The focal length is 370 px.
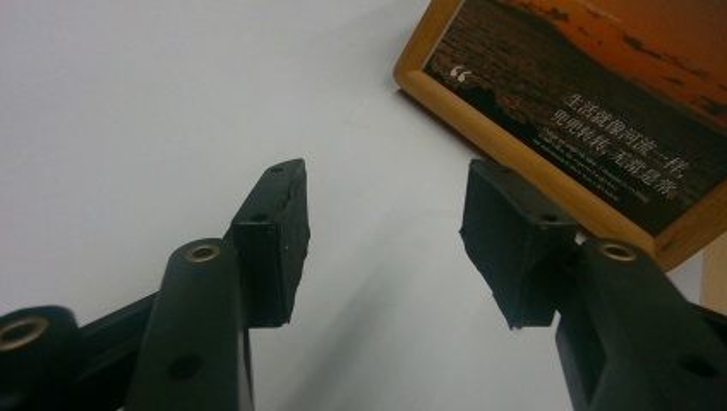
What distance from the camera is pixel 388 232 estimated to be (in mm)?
165

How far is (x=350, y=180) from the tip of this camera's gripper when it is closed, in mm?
74

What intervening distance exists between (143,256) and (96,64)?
12.7cm

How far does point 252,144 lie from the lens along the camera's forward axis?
181 mm

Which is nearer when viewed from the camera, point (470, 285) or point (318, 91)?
point (470, 285)

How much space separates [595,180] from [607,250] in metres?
0.13

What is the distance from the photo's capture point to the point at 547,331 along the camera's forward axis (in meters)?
0.15

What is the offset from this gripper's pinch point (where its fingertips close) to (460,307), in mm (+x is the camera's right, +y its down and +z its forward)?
(34, 45, 42)

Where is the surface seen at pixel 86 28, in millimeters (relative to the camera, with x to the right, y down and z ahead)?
(-160, -103, 214)

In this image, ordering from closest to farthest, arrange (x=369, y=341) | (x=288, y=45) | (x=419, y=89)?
1. (x=369, y=341)
2. (x=419, y=89)
3. (x=288, y=45)

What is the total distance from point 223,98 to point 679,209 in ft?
0.75

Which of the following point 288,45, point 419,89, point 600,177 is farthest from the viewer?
point 288,45

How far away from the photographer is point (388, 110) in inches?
8.71

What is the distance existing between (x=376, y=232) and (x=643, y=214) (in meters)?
0.13

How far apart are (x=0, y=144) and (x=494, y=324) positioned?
215 mm

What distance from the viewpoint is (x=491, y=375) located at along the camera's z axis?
13.4 cm

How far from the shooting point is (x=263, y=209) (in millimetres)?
82

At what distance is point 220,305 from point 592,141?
0.602 ft

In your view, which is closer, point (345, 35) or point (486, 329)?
point (486, 329)

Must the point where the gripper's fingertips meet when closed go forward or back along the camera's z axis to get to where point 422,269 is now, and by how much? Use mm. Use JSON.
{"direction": "forward", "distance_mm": 49}

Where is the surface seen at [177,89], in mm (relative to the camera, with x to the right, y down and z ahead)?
(-99, -61, 196)

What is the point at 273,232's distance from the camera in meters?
0.08

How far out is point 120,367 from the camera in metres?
0.06

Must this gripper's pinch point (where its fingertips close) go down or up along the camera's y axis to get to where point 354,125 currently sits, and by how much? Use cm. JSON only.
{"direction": "up", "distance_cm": 4.0}

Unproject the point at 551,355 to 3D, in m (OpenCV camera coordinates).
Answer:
(0.073, 0.058, 0.144)

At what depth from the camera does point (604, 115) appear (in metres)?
0.17
